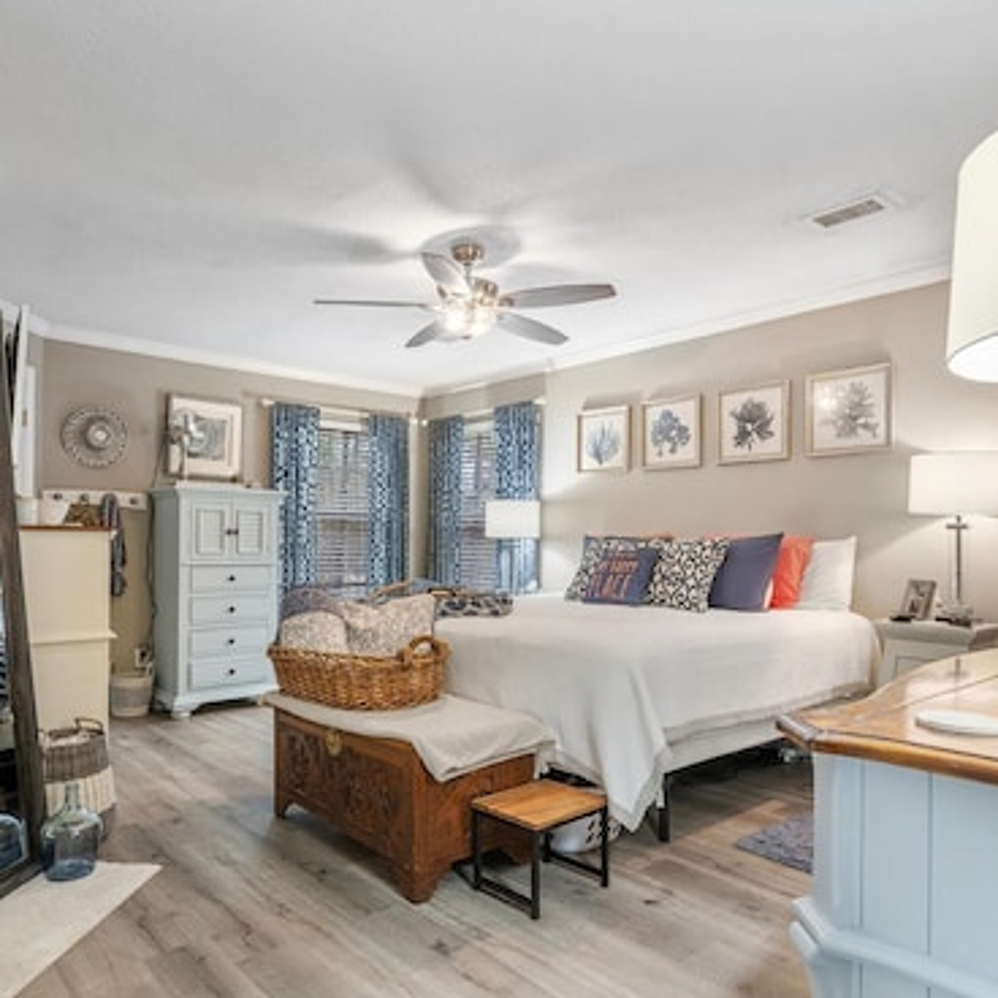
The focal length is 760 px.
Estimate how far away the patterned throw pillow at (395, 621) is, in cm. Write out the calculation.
Endpoints: (345, 632), (435, 620)
True span ≈ 34.9 cm
Span in pixels = √((435 − 345)² + (632 − 620)²) = 91 px
Distance = focal length × true span / span in pixels = 760 × 34.9 / 91 = 291.5 cm
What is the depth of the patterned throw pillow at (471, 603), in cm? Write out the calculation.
Endpoints: (439, 603), (514, 602)
True span ≈ 36.1 cm
Span in pixels = √((514 − 439)² + (603 − 602)²) = 75 px
Distance = focal length × true span / span in pixels = 760 × 36.1 / 75 = 365.8 cm
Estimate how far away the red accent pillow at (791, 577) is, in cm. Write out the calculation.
Endpoints: (797, 535), (780, 610)
True span ≈ 40.0 cm
Span in pixels = √((797 − 780)² + (610 − 535)²) = 77 px
Distance = focal length × true span / span in pixels = 760 × 40.0 / 77 = 394.8 cm
